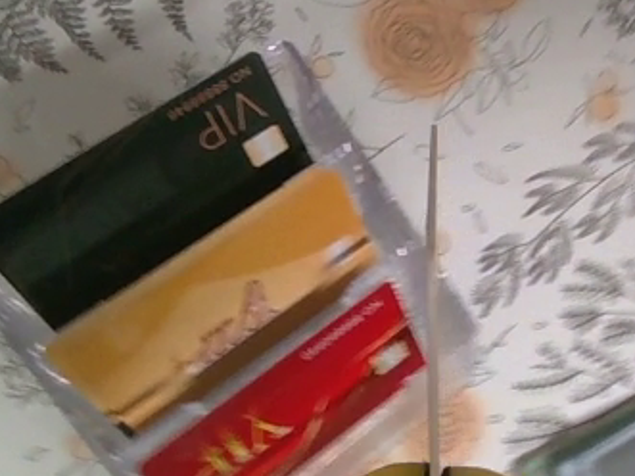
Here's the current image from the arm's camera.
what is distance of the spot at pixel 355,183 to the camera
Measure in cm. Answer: 21.8 cm
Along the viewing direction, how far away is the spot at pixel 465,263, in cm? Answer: 26.7 cm
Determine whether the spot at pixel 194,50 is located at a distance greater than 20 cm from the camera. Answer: yep
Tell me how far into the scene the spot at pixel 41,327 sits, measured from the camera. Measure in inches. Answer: 7.8 in
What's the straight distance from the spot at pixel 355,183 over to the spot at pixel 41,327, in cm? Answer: 9.1 cm
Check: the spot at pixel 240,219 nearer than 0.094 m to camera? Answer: nope
